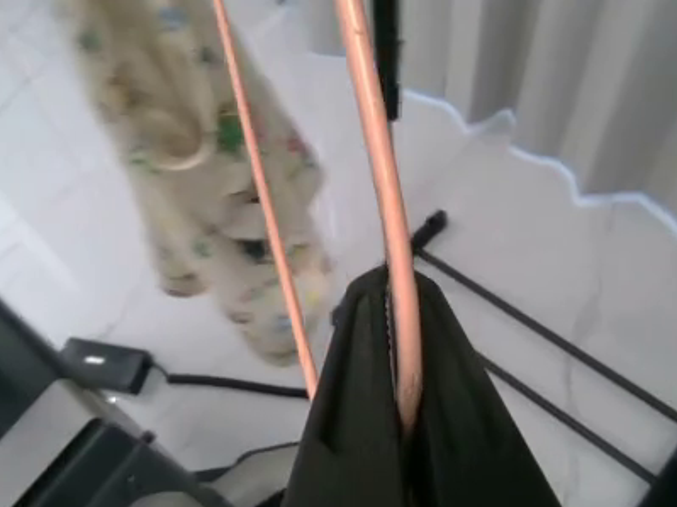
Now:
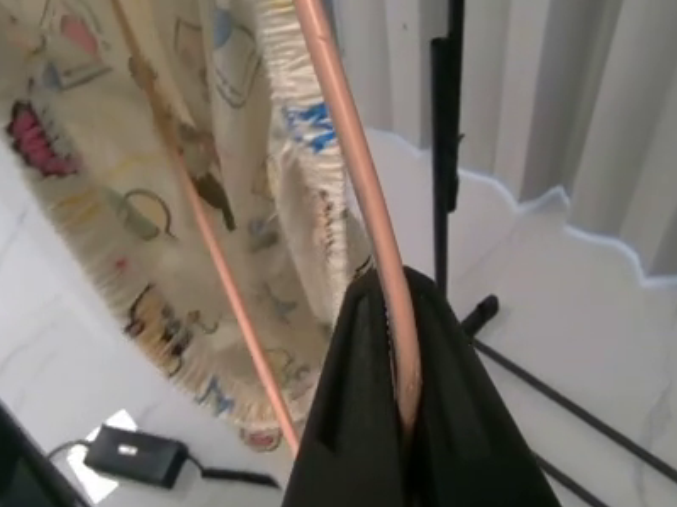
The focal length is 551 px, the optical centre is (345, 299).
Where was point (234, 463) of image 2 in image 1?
[199, 369]
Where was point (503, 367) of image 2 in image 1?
[452, 278]
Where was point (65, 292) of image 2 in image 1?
[23, 217]
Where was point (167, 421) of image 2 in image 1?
[131, 334]
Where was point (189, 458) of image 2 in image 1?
[154, 366]
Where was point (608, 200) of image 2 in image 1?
[550, 119]
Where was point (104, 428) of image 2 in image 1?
[70, 339]
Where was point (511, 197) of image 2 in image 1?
[461, 119]
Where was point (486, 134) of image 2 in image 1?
[436, 55]
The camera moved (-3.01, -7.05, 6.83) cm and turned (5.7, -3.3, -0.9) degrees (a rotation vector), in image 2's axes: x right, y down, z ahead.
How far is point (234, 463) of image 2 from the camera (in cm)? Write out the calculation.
Same point in image 1: (199, 369)
Lens distortion: small
Corrected for the turn = (199, 369) rotated by (-5.7, 3.3, 0.9) degrees = (229, 422)
Parallax in y = 422 - 463 = -41 px
Pixels from centre = 422 - 299 = 123 px
Depth = (focal length · move down - pixels from centre · move ahead) / parallax = (551 · (-7.05) - 123 · 6.83) / (-41) = (-3884.55 - 840.09) / (-41) = -4724.64 / (-41) = 115.2 cm
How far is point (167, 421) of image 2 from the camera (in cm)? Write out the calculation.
Same point in image 1: (131, 334)
Lens distortion: small
Corrected for the turn = (131, 334) rotated by (-5.7, 3.3, 0.9) degrees = (164, 385)
Parallax in y = 385 - 421 = -36 px
Pixels from centre = 385 - 299 = 86 px
Depth = (focal length · move down - pixels from centre · move ahead) / parallax = (551 · (-7.05) - 86 · 6.83) / (-36) = (-3884.55 - 587.38) / (-36) = -4471.93 / (-36) = 124.2 cm
